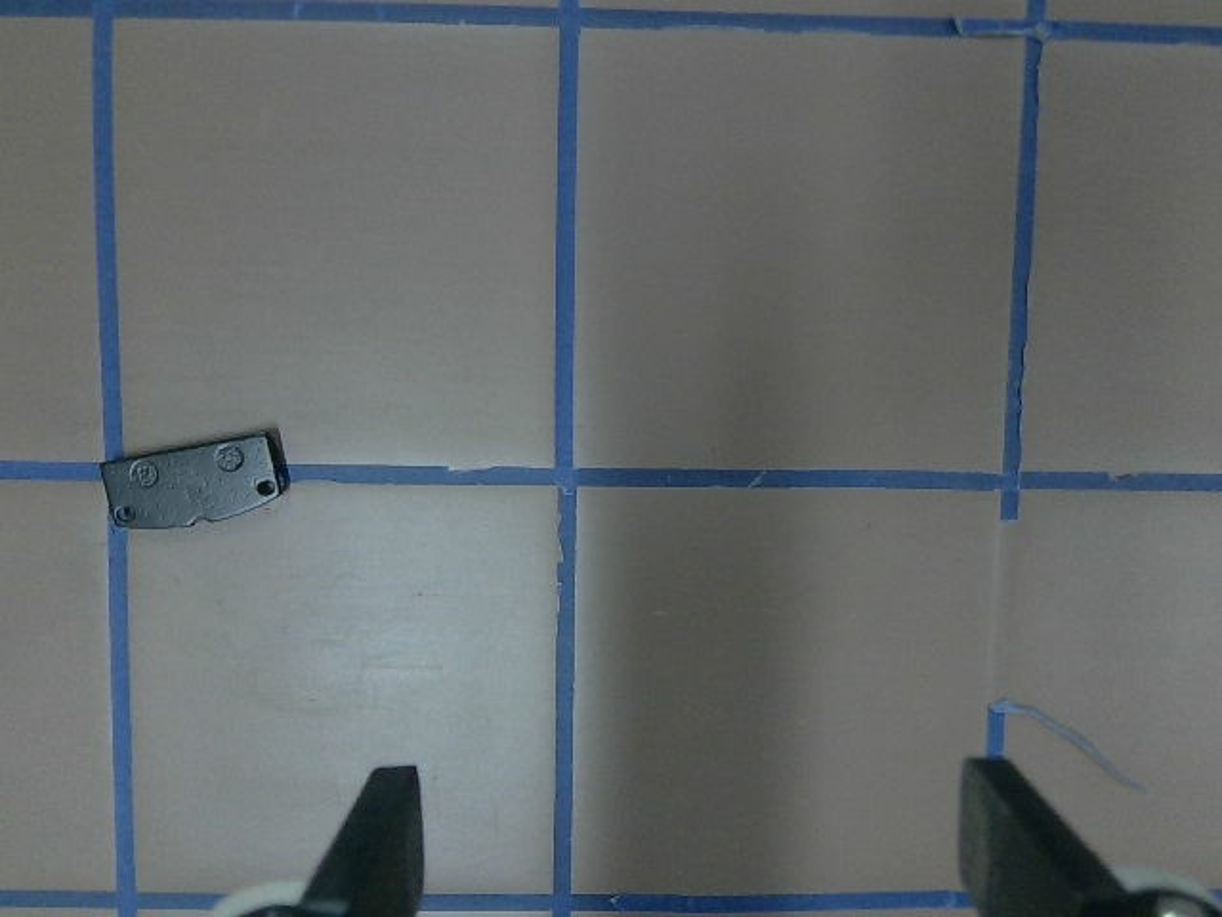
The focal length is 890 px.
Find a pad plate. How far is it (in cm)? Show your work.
Location: (195, 480)
Endpoints: (108, 501), (288, 466)
Size in pixels = √((288 − 108)² + (501 − 466)²) = 183 px
True size ≈ 9.2 cm
Depth = focal length × true size / size in pixels = 890 × 9.2 / 183 = 44.7 cm
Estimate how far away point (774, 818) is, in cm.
51.5
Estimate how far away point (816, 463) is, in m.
0.483
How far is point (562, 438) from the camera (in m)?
0.475
